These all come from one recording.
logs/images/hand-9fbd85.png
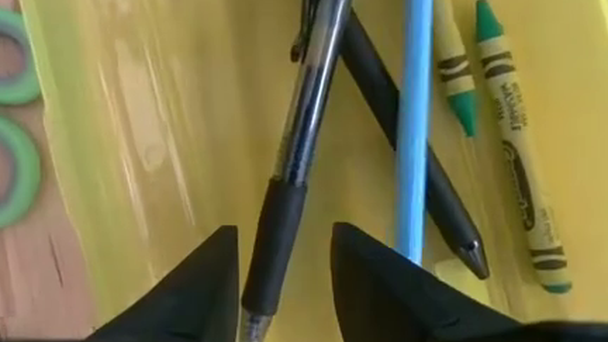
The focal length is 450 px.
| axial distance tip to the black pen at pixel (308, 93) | 31 millimetres |
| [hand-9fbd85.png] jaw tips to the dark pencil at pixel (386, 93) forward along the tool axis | 39 millimetres |
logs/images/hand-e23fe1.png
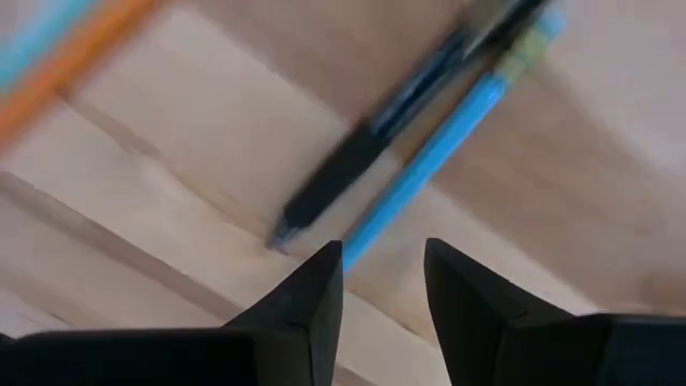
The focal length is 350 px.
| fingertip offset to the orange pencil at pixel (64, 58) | left 95 millimetres, up 58 millimetres and forward 13 millimetres |
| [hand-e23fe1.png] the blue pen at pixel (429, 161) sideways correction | right 13 millimetres |
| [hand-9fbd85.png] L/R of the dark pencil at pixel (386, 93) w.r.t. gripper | right |
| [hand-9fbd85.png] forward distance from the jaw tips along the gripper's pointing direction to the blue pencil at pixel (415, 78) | 30 millimetres |
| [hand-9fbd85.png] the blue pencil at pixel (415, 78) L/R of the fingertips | right |
